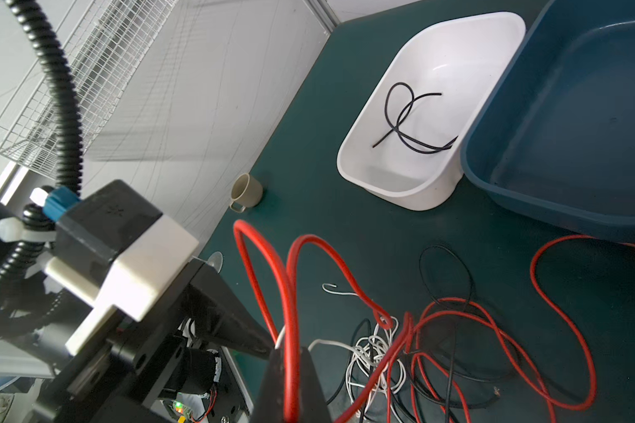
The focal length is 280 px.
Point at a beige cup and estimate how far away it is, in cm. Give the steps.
Position in the image: (247, 188)
Opposite edges: (232, 185), (256, 204)
Apparent size = sqrt((256 - 232)**2 + (204 - 185)**2) = 31 px
True size ~ 7.3 cm
Depth = focal length * true size / apparent size = 280 * 7.3 / 31 = 65.9 cm
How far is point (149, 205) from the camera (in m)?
0.122
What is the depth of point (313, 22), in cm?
76.2
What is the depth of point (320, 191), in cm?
51.7
